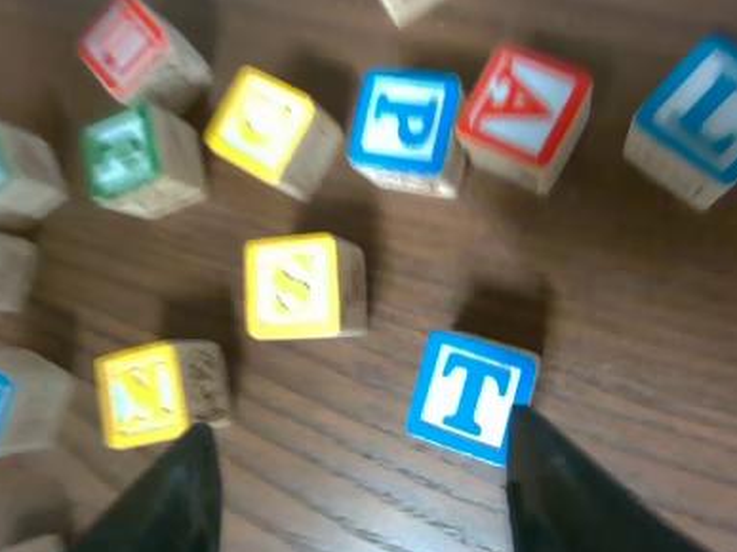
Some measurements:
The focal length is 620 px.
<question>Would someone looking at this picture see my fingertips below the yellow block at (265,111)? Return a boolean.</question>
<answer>True.</answer>
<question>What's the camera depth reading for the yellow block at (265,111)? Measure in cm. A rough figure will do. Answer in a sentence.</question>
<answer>Seen from the camera, the yellow block at (265,111) lies at a depth of 20 cm.</answer>
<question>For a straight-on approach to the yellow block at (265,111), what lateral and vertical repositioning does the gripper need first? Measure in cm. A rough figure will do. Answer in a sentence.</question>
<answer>The sideways and vertical offset from the gripper's axis to the yellow block at (265,111) is 3 cm to the left and 3 cm up.</answer>
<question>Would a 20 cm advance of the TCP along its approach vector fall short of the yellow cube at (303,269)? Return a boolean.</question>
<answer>False</answer>
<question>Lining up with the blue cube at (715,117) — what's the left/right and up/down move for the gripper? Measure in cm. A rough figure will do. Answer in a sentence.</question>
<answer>To aim the arm at the blue cube at (715,117), jog it 9 cm to the right and 4 cm up.</answer>
